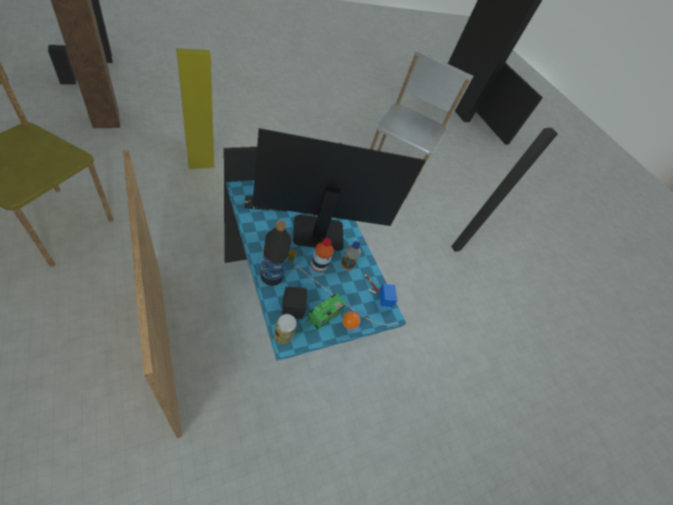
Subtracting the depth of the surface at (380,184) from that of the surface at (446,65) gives 1.09 meters.
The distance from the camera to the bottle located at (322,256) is 1.40 meters.
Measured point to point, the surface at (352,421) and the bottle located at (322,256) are 0.91 meters apart.
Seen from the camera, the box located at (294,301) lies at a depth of 1.29 meters.
